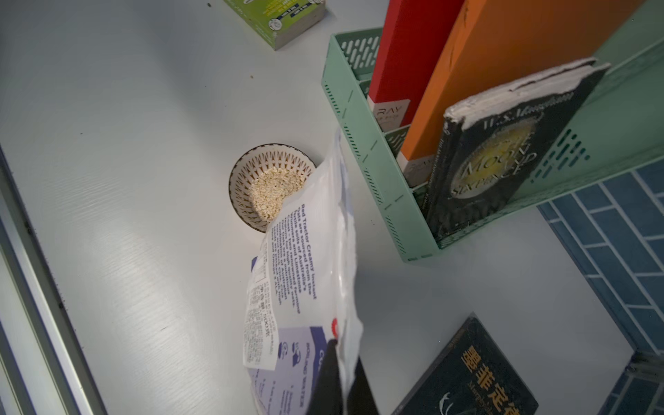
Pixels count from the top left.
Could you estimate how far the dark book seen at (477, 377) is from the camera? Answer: 34.2 cm
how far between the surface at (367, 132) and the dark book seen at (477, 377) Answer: 37.1 cm
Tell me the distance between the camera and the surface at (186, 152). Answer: 34.0 cm
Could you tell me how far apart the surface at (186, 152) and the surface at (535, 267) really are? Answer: 62.7 cm
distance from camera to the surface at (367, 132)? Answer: 33.7 cm
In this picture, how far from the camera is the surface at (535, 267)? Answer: 43.8 cm
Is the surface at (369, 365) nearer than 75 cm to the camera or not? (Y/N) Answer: Y
